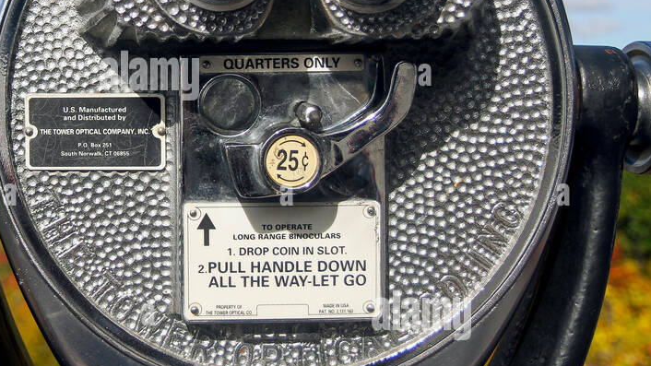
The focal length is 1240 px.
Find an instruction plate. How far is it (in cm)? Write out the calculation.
Pixel: (281, 263)
Edge pixels: (183, 265), (380, 260)
Span in the image = √((380 - 183)² + (265 - 260)²) = 197 px
Real span ≈ 8.6 cm
Distance = focal length × real span / span in the image = 1240 × 8.6 / 197 = 54.1 cm
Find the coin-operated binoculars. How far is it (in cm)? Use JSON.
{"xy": [274, 151], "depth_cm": 52.2}
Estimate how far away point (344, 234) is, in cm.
54.1
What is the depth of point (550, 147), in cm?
54.4
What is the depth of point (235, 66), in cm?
53.9
